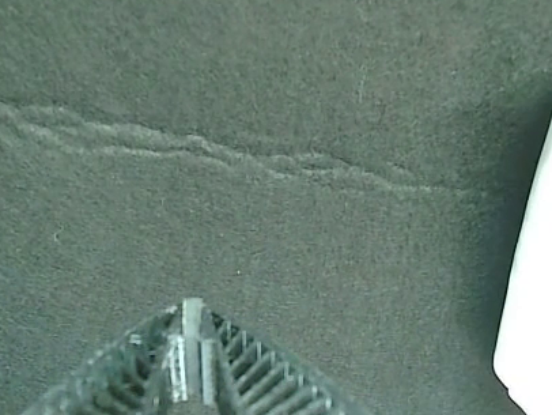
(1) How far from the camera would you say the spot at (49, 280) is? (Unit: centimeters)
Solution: 22.0
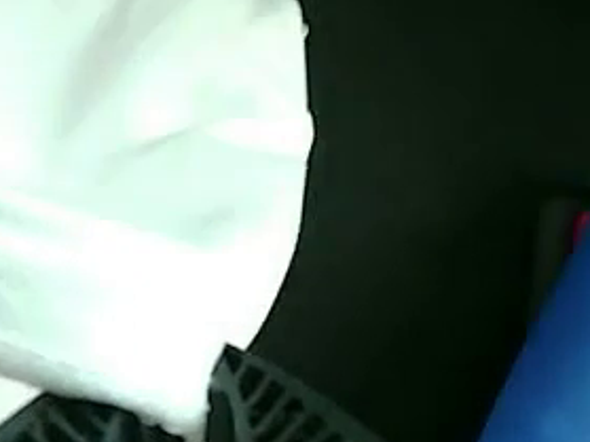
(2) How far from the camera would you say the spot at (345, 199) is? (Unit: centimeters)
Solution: 26.1
